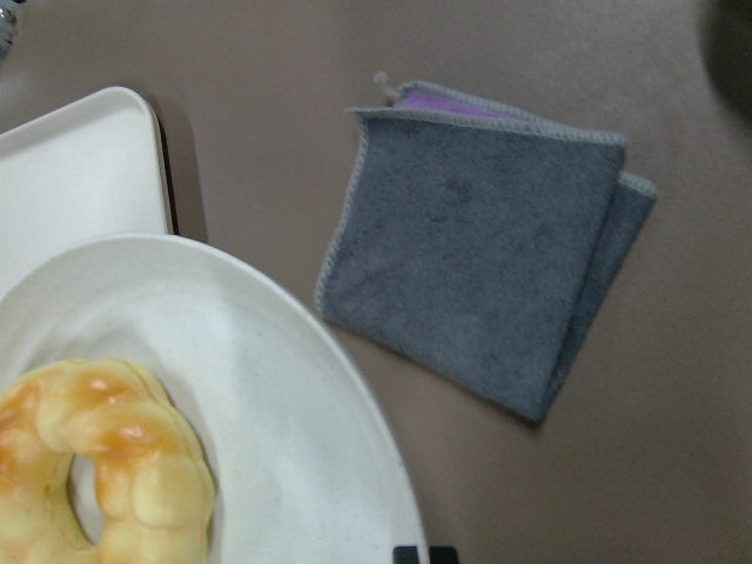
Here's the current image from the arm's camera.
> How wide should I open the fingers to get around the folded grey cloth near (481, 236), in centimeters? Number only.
13.8
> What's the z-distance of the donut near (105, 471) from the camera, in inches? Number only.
7.1
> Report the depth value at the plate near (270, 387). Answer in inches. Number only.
6.9
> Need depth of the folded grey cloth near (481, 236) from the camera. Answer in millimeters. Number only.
258
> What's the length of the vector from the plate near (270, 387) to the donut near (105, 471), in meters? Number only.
0.064
